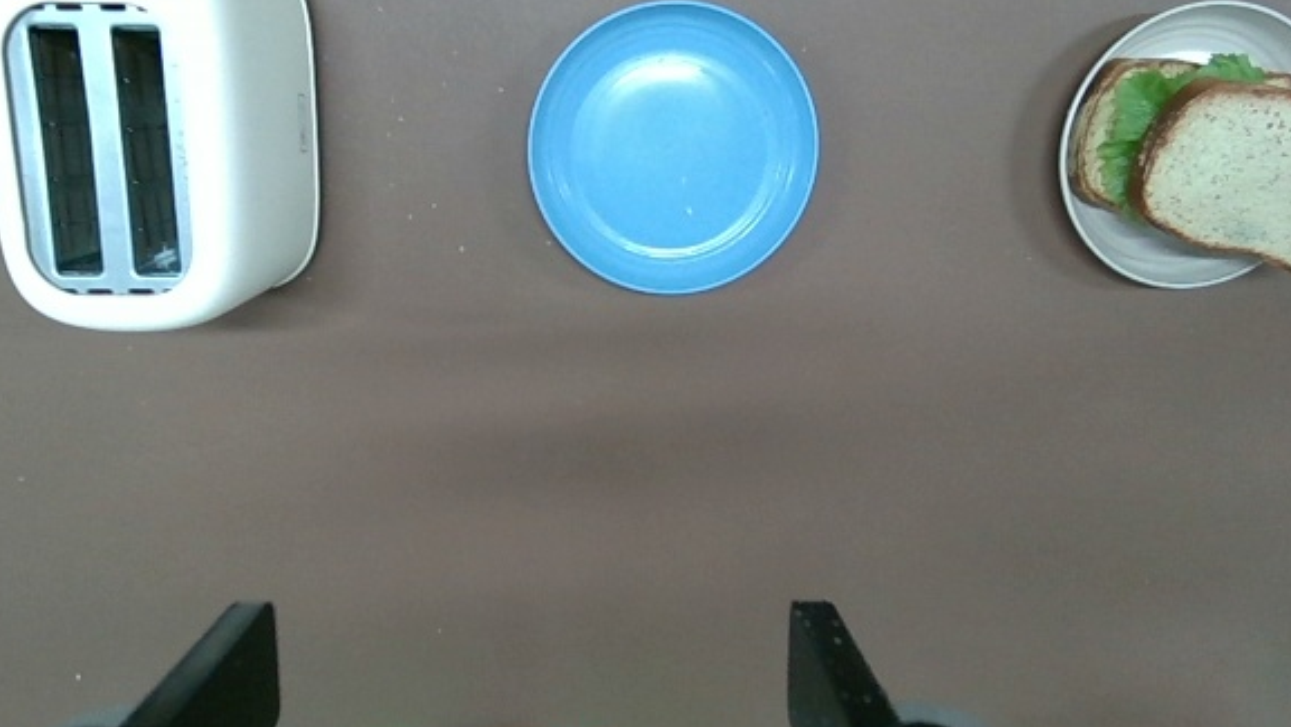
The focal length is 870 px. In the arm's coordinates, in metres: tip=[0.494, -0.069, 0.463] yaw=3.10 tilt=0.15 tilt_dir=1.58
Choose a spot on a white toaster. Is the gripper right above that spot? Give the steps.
White toaster: at (144, 70)
Spot straight below the gripper: (571, 225)
Error right in the picture ≈ -0.225 m
Error up in the picture ≈ 0.109 m
Picture right, in the arm's axes = (cos(yaw), sin(yaw)) = (cos(3.10), sin(3.10)) = (-0.999, 0.042)
Picture up, in the arm's axes = (-sin(yaw), cos(yaw)) = (-0.042, -0.999)
Move = error right × picture right + error up × picture up = -0.225 × (-0.999, 0.042) + 0.109 × (-0.042, -0.999) = (0.220, -0.118) m
Target = tip + move = (0.494, -0.069) + (0.220, -0.118) = (0.714, -0.187) m
Distance to move = √(0.220² + (-0.118)²) = 0.250 m
Lined up (within 0.02 m)? 0.250 ≥ 0.02, so no
